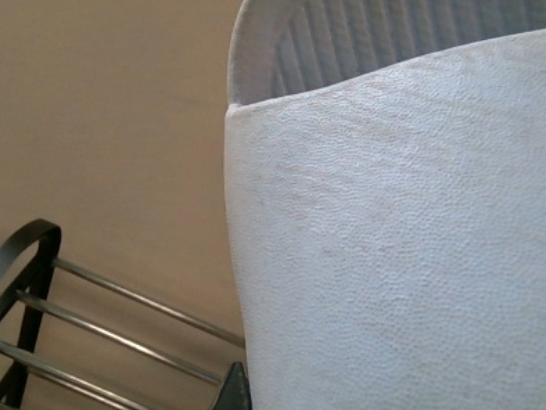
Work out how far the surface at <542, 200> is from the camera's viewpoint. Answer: 72 millimetres.
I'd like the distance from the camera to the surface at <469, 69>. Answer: 86 millimetres.
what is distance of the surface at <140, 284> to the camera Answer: 520 millimetres.
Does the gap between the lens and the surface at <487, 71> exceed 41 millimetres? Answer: Yes.
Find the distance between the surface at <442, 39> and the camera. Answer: 125 millimetres.
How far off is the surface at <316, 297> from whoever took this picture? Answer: 71 millimetres.
